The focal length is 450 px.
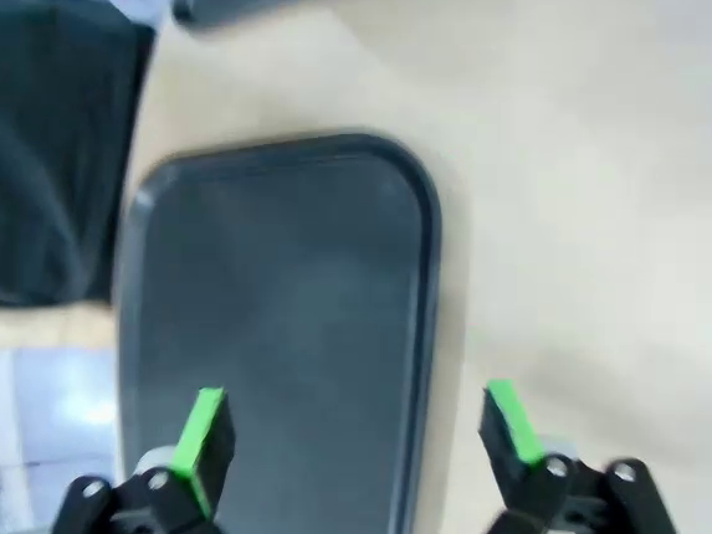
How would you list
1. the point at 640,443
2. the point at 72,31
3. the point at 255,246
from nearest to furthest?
the point at 640,443 → the point at 255,246 → the point at 72,31

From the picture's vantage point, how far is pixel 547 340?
0.211m

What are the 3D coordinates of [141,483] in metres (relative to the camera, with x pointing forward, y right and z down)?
(0.093, -0.053, 0.053)

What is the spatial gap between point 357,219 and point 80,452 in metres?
2.427

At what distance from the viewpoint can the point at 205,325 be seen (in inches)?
12.27

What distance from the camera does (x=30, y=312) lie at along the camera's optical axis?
41.2 centimetres

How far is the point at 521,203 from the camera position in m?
0.221

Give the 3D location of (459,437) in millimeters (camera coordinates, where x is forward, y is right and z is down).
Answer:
(228, 56, 93)

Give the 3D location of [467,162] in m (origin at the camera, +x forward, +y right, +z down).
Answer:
(0.236, 0.061, -0.057)

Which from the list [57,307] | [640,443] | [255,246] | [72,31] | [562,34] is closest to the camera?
[640,443]

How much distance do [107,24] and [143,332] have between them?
0.331m

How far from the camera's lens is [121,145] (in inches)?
15.43

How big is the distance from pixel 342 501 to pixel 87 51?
1.508 ft

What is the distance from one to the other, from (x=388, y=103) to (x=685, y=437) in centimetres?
25.2

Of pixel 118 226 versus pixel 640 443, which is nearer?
pixel 640 443

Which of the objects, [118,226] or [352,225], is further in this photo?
[118,226]

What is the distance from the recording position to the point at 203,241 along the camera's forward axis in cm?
31.7

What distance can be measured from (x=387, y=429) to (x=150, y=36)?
0.470 meters

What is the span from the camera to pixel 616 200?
199mm

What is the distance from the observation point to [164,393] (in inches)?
13.00

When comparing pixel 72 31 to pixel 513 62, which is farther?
pixel 72 31

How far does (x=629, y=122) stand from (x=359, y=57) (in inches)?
6.69

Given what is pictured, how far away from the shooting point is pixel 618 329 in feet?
0.640
